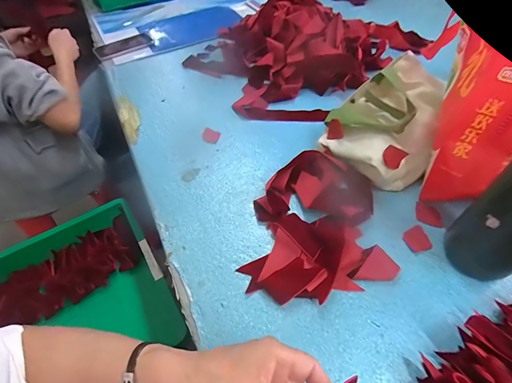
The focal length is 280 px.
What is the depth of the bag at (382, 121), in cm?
48.5
